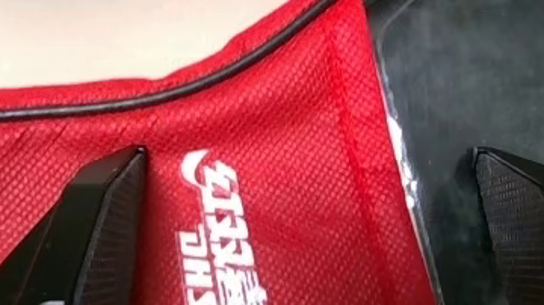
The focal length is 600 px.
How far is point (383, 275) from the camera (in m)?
0.115
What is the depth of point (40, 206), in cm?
11.4
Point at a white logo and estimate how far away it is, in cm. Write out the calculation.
Pixel: (222, 287)
Endpoints: (178, 244), (249, 235)
Span in pixels = √((249 - 178)² + (244 - 235)²) = 72 px
Real span ≈ 1.3 cm
Distance = focal length × real span / span in pixels = 600 × 1.3 / 72 = 10.8 cm
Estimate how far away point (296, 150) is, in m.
0.120
